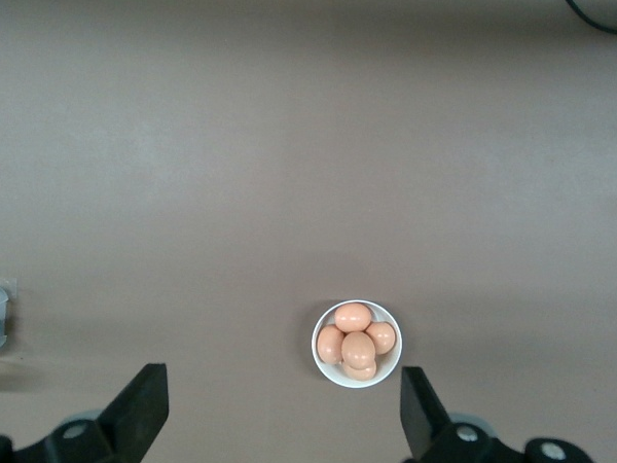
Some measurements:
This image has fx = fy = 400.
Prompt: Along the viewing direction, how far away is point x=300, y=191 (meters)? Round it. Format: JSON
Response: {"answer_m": 0.56}

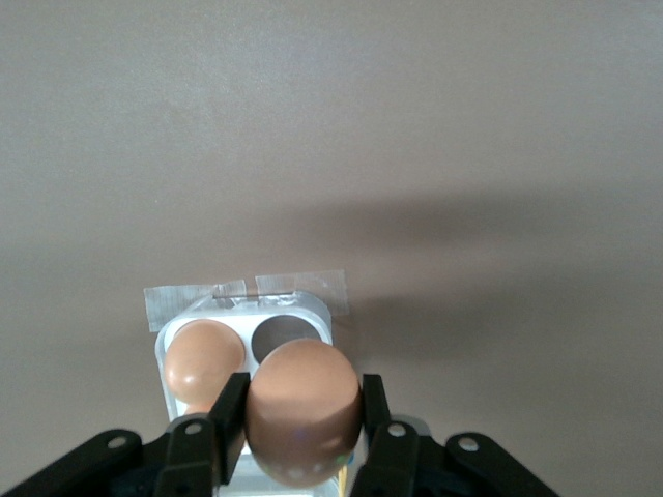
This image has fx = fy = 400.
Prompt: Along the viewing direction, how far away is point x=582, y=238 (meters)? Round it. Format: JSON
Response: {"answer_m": 0.24}

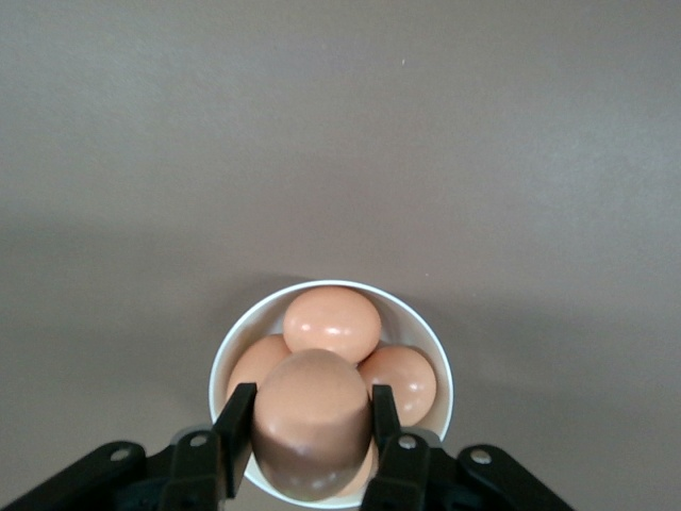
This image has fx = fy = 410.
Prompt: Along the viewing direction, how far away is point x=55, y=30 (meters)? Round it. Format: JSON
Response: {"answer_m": 0.22}

